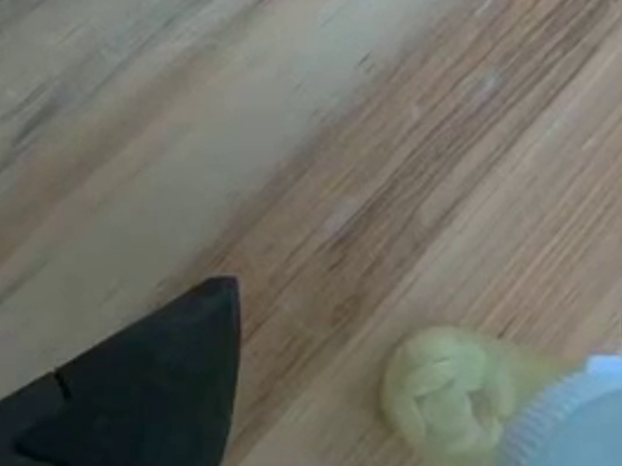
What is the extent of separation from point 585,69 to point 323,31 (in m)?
0.054

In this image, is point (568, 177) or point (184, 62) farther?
point (568, 177)

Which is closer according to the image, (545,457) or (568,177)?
(545,457)

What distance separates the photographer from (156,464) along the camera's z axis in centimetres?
7.8

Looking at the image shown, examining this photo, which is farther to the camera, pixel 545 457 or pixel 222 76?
pixel 222 76

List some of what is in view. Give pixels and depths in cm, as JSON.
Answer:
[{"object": "pale yellowish bottle", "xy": [559, 450], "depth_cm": 6.4}]

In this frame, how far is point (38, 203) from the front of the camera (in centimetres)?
11.7

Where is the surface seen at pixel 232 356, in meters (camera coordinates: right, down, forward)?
(-0.010, 0.016, 0.102)

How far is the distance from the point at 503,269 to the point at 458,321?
0.043ft

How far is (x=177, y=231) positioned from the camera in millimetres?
123

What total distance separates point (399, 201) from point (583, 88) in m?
0.046

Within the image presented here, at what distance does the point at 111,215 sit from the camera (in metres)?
0.120

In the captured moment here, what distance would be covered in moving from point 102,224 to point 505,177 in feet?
0.235

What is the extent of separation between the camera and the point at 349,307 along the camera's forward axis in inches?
5.17

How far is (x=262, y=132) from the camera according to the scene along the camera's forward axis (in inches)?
4.99

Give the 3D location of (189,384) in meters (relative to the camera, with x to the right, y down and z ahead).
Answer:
(-0.013, 0.016, 0.086)

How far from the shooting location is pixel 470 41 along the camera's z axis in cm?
13.8

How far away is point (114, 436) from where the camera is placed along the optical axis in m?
0.068
